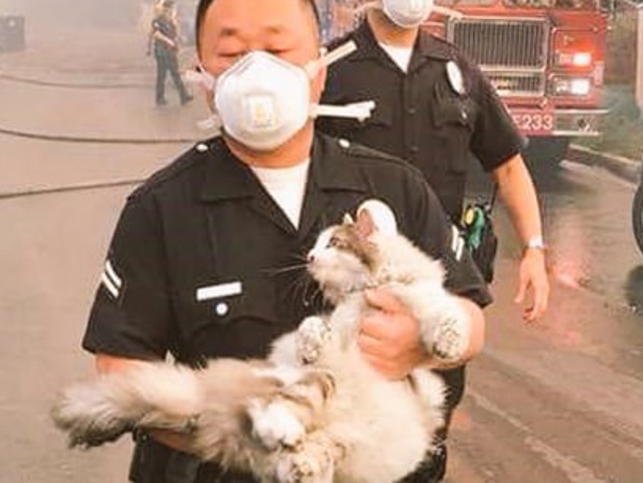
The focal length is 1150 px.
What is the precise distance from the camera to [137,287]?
2.03 m

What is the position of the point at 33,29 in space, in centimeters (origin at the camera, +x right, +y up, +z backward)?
(-1678, 1238, -6706)

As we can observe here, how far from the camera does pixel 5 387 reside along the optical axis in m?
5.94

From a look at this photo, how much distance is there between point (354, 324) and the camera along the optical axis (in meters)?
1.86

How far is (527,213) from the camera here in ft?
12.6

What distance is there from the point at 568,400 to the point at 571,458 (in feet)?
2.61

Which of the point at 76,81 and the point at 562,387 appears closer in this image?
the point at 562,387

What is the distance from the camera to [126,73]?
31.7 m

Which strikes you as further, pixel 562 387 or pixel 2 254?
pixel 2 254

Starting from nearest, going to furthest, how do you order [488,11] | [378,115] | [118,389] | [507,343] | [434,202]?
[118,389] < [434,202] < [378,115] < [507,343] < [488,11]

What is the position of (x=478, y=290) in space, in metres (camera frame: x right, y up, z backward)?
(0.30, -0.09, -2.19)

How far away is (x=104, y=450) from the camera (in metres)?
5.09

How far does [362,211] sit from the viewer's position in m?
1.98

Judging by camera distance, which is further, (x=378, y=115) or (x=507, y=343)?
(x=507, y=343)

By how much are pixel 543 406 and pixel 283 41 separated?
395 cm

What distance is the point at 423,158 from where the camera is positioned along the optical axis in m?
3.82

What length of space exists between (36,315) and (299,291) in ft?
18.4

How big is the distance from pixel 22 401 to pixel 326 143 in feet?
13.0

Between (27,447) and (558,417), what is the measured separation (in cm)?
247

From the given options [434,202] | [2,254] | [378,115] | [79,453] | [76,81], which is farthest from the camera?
[76,81]

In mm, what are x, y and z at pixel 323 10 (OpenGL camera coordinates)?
(21, 3080, -15305)

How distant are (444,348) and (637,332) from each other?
5.41 meters

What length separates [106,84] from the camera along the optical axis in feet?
91.3
